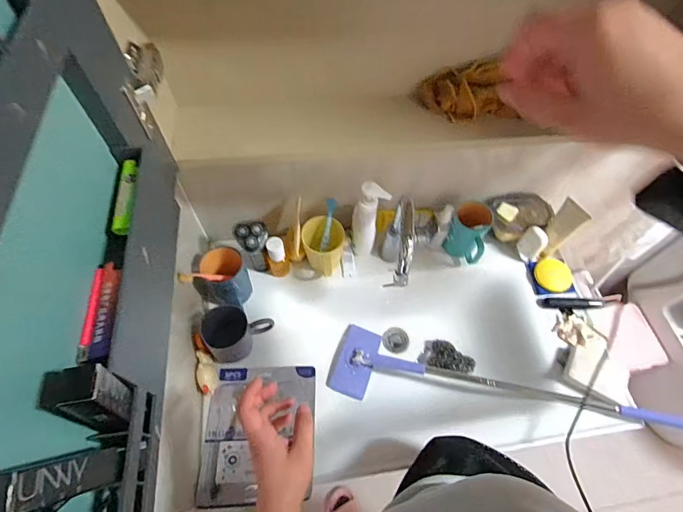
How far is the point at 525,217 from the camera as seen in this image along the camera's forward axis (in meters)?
0.855

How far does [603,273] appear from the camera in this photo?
1267 mm

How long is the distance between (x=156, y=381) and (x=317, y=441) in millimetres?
532

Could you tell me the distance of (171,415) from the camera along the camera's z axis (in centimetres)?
59.6

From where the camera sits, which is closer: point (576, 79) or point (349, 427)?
point (576, 79)

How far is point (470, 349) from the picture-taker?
0.868 metres

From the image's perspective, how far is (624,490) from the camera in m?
1.530

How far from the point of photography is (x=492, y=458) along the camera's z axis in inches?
21.08

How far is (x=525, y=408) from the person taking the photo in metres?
0.707

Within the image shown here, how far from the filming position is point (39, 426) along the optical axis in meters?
0.236

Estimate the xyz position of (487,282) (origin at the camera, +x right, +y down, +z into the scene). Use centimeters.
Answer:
(34.4, 6.3, 88.4)

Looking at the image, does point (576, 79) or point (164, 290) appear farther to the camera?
point (164, 290)

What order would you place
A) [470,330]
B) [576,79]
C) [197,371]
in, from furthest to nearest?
[470,330], [197,371], [576,79]

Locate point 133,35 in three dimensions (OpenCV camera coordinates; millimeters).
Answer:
(-227, -243, 436)

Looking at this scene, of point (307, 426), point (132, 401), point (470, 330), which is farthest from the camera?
point (470, 330)

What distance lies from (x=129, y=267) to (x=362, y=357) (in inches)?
24.17

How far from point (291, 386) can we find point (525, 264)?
1.888 feet

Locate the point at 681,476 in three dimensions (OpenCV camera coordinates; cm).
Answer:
(130.6, 84.5, 140.1)

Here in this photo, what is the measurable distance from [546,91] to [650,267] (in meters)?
1.415

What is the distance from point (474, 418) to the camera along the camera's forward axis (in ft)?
2.463

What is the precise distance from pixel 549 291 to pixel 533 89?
706 mm

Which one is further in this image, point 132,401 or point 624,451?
point 624,451

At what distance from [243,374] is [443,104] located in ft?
1.918
